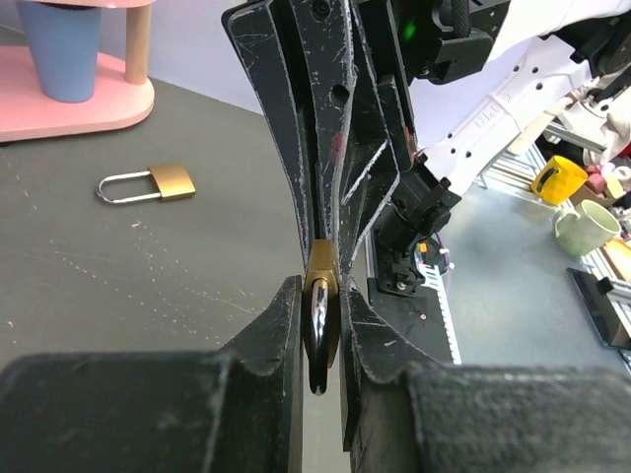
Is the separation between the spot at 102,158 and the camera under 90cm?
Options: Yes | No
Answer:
Yes
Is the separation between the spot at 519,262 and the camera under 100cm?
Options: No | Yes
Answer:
Yes
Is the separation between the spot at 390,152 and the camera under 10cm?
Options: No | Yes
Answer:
No
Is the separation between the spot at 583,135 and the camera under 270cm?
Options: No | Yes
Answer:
Yes
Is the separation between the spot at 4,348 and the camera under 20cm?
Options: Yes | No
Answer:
No
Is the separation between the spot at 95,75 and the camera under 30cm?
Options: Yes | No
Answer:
No
